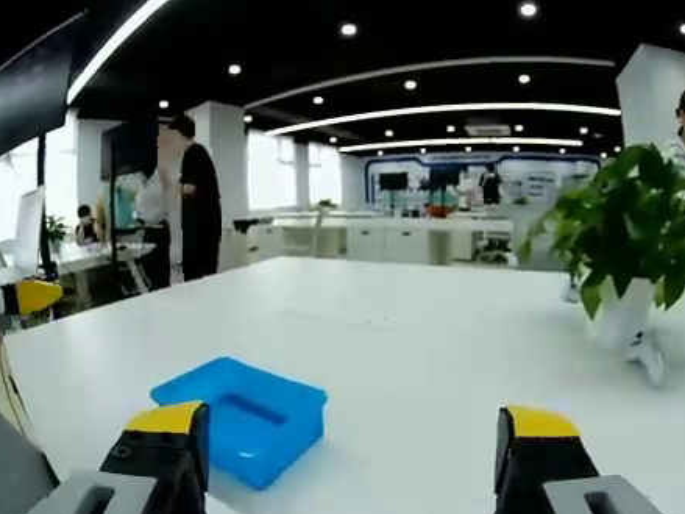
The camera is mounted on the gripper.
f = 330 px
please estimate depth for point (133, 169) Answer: Maybe 166.2 cm.
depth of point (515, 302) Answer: Somewhere near 71.1 cm.
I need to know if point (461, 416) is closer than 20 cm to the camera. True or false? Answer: False.
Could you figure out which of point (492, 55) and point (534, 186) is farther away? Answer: My answer is point (534, 186).
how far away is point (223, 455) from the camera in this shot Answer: Roughly 24.5 cm.
